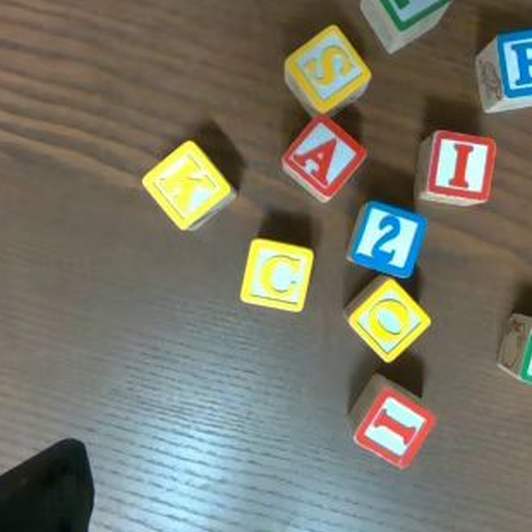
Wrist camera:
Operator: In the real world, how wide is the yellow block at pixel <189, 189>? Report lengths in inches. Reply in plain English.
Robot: A grasp on the yellow block at pixel <189, 189> requires a jaw opening of about 1.2in.
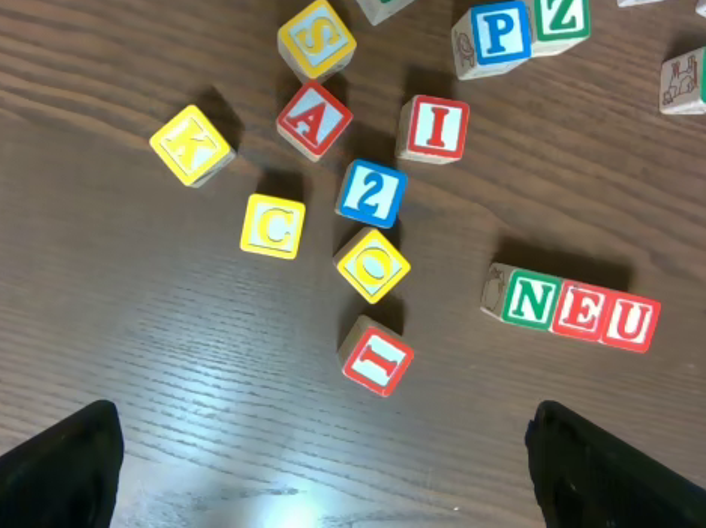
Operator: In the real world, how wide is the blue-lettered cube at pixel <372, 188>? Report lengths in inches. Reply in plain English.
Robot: A grasp on the blue-lettered cube at pixel <372, 188> requires a jaw opening of about 1.2in.
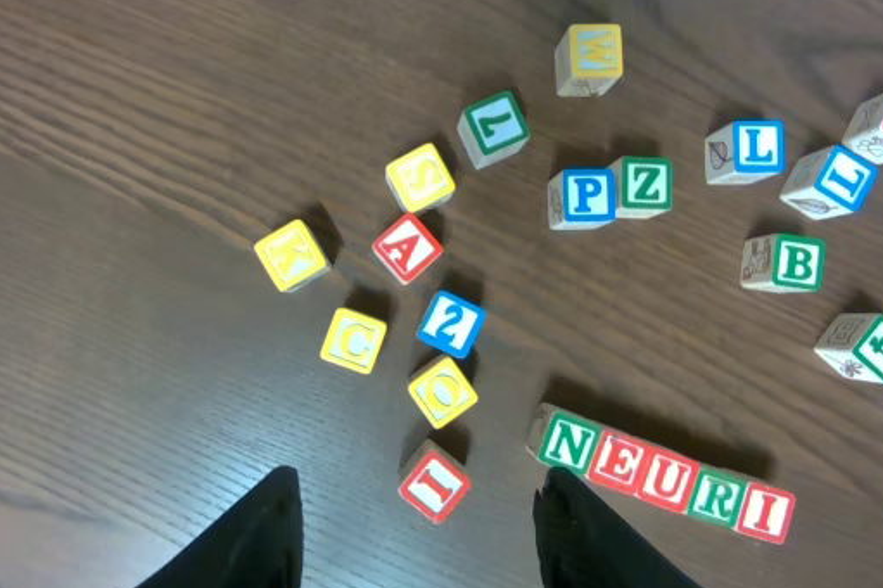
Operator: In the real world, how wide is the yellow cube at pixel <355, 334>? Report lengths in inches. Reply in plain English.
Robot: A grasp on the yellow cube at pixel <355, 334> requires a jaw opening of about 1.2in.
